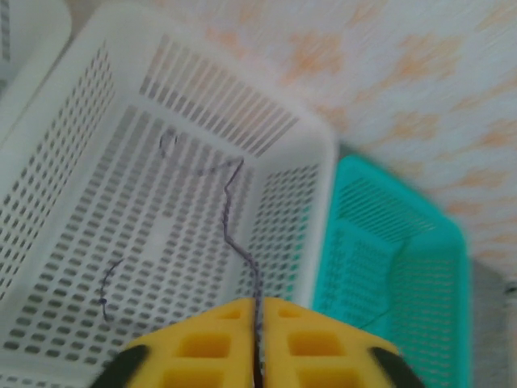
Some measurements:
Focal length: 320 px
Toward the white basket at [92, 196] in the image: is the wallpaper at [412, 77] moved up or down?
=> down
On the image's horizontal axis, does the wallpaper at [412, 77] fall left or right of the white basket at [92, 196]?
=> right
